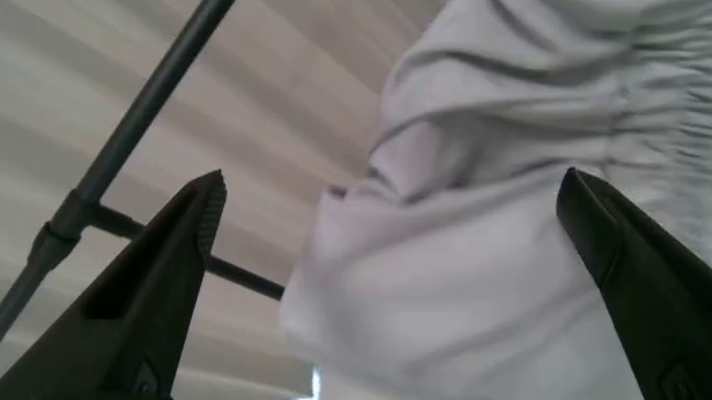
**Question:** What's nearer the camera in this picture, the spot at (x=276, y=249) or the spot at (x=31, y=326)?
**Answer:** The spot at (x=31, y=326).

**Question:** Let me know the depth of the spot at (x=249, y=257). Measure in cm.
**Answer:** ~129.8 cm.

**Question:** From this vantage point, how far off is the spot at (x=337, y=25) in cm?
**Answer:** ~113.7 cm.

